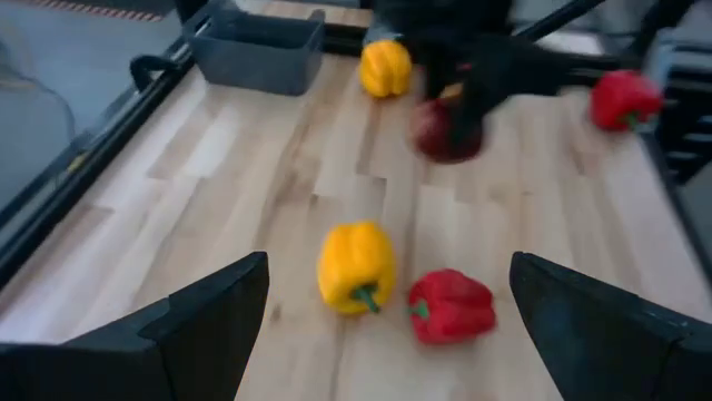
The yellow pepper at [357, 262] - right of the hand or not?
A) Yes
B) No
B
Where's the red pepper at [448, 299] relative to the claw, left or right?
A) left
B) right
B
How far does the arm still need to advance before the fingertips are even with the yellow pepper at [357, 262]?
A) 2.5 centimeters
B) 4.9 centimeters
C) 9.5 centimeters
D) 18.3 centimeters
D
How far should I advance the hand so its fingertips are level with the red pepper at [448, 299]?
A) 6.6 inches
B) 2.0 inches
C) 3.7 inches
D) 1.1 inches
A
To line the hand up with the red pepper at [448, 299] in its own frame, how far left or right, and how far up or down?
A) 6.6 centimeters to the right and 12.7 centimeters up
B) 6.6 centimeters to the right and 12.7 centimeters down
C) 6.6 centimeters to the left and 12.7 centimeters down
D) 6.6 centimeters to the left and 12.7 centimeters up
B
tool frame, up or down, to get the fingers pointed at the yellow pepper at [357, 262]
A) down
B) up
A
